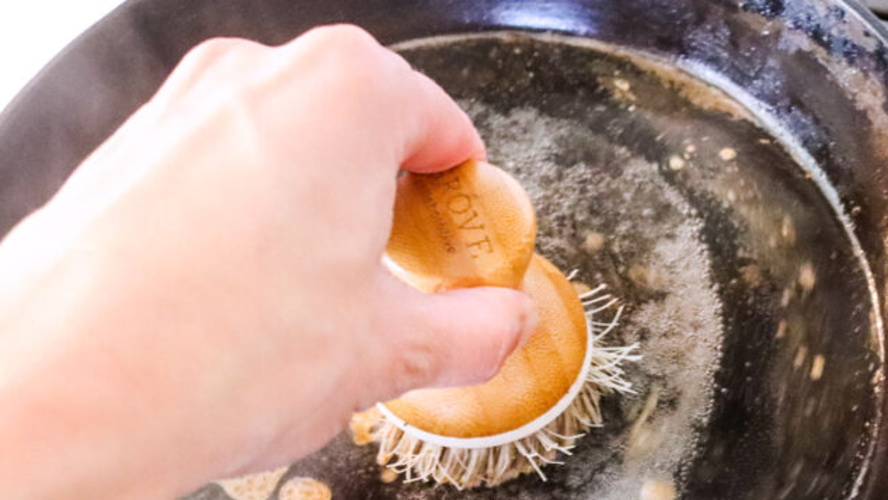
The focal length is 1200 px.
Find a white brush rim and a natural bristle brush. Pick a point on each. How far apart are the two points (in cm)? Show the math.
White brush rim: pixel (511, 433), depth ≈ 26.6 cm
Natural bristle brush: pixel (530, 379), depth ≈ 26.5 cm
Offset in the image plane ≈ 1.2 cm
Depth offset = 26.6 - 26.5 = 0.1 cm
Total distance = √(offset in the image plane² + depth offset²) = √(1.2² + 0.1²) = 1.2 cm
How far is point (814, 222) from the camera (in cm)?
27.8
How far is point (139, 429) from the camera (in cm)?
17.4
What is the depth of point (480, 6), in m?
0.309
